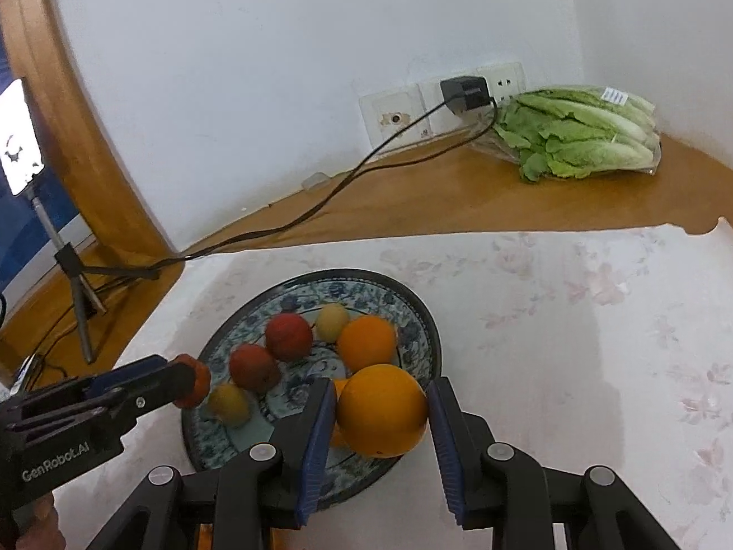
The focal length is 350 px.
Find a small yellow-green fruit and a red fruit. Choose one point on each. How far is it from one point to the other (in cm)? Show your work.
Small yellow-green fruit: pixel (332, 318), depth: about 21.3 cm
Red fruit: pixel (288, 333), depth: about 20.5 cm
Difference in the image plane: about 2.7 cm
Depth difference = 21.3 - 20.5 = 0.8 cm
Total distance = sqrt(difference in the image plane^2 + depth difference^2) = sqrt(2.7^2 + 0.8^2) = 2.8 cm
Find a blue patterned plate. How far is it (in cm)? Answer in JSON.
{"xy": [366, 292], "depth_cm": 23.9}
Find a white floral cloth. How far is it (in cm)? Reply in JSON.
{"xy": [645, 353], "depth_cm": 15.5}
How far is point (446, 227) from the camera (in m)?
0.302
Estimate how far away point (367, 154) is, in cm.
45.8
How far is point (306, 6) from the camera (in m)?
0.309
